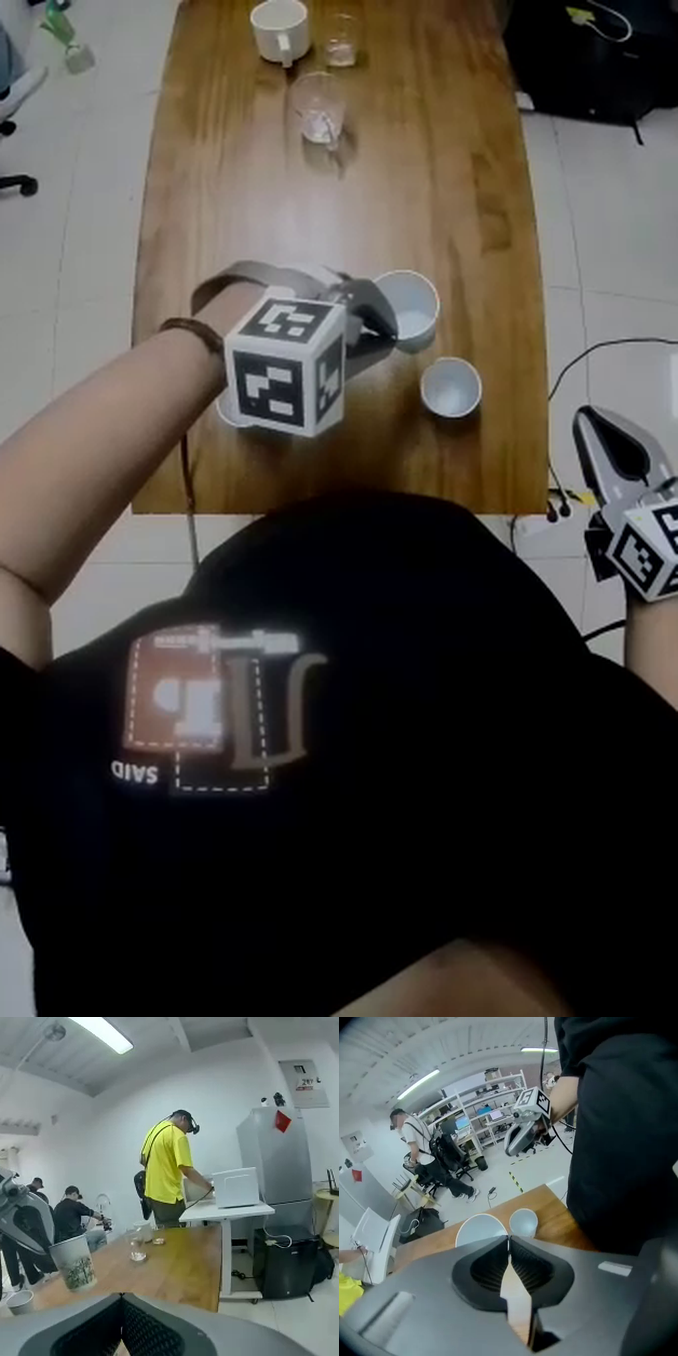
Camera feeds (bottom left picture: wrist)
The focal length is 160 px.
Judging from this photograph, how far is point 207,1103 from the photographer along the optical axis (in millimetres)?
2064

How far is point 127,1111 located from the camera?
2345 millimetres

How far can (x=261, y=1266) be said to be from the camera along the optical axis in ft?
4.008

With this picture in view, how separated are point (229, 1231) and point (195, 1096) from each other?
1751 millimetres

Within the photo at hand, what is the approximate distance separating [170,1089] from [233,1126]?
3.147 ft

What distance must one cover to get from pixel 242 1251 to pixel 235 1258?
18.5 cm

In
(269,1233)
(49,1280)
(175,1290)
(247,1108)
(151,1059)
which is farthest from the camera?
(151,1059)

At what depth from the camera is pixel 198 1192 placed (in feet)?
5.340

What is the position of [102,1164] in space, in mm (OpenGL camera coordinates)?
(-1082, 388, -2525)

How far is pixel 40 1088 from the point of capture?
6.256 ft

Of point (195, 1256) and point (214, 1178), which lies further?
point (214, 1178)

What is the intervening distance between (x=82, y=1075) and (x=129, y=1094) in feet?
2.652

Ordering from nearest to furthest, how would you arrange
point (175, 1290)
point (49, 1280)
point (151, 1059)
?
point (175, 1290) < point (49, 1280) < point (151, 1059)

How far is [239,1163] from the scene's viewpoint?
2.021 metres

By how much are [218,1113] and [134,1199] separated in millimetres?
1632

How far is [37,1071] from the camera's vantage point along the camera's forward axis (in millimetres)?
1460

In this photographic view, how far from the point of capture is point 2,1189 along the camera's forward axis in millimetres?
182

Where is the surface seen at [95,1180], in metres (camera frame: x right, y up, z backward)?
(-1.233, 0.126, -2.575)

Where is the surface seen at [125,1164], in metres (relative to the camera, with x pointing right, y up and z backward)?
(-0.645, 0.346, -2.414)

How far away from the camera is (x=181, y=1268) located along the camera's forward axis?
0.514 metres

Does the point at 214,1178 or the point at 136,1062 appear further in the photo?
the point at 136,1062

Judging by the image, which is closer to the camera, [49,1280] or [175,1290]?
[175,1290]

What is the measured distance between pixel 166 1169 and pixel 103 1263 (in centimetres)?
87.6
